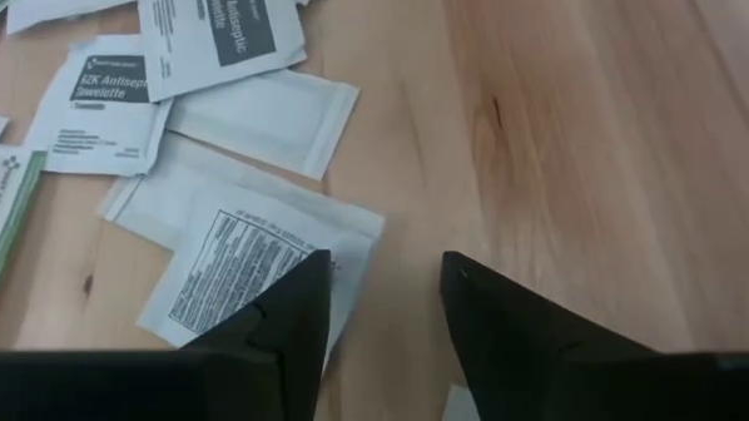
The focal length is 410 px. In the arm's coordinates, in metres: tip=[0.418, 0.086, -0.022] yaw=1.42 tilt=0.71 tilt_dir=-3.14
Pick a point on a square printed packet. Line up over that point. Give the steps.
Square printed packet: pixel (254, 265)
Going straight down, the gripper lands at: (392, 265)
Offset right in the image ≈ -0.040 m
Offset up in the image ≈ 0.001 m
Image right, in the arm's axes = (cos(yaw), sin(yaw)) = (cos(1.42), sin(1.42)) = (0.150, 0.989)
Image up, in the arm's axes = (-sin(yaw), cos(yaw)) = (-0.989, 0.150)
Move = offset right * image right + offset up * image up = -0.040 * (0.150, 0.989) + 0.001 * (-0.989, 0.150) = (-0.007, -0.039) m
Goal = tip + move = (0.418, 0.086) + (-0.007, -0.039) = (0.411, 0.047) m
Distance to move = sqrt((-0.007)^2 + (-0.039)^2) = 0.040 m
Lined up to begin with (within 0.02 m)? 0.040 >= 0.02, so no
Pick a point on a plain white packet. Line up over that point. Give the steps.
Plain white packet: pixel (266, 113)
Going straight down, the gripper lands at: (392, 265)
Offset right in the image ≈ -0.040 m
Offset up in the image ≈ 0.051 m
Image right, in the arm's axes = (cos(yaw), sin(yaw)) = (cos(1.42), sin(1.42)) = (0.150, 0.989)
Image up, in the arm's axes = (-sin(yaw), cos(yaw)) = (-0.989, 0.150)
Move = offset right * image right + offset up * image up = -0.040 * (0.150, 0.989) + 0.051 * (-0.989, 0.150) = (-0.056, -0.032) m
Goal = tip + move = (0.418, 0.086) + (-0.056, -0.032) = (0.362, 0.054) m
Distance to move = sqrt((-0.056)^2 + (-0.032)^2) = 0.064 m
Lined up to begin with (within 0.02 m)? 0.064 >= 0.02, so no
